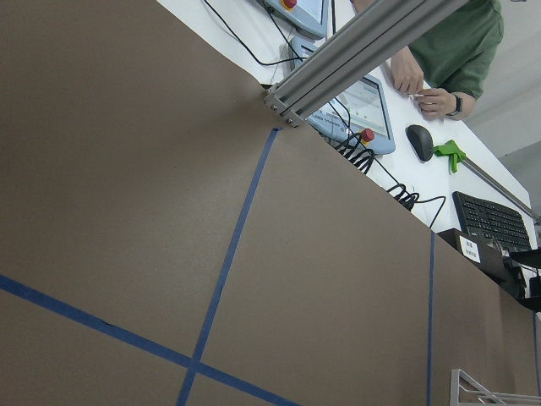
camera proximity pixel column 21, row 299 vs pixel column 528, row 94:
pixel column 21, row 299
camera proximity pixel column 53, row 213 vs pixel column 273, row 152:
pixel column 53, row 213
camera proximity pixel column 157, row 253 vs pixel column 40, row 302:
pixel column 40, row 302
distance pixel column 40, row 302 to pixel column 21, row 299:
15 mm
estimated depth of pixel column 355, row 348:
538 mm
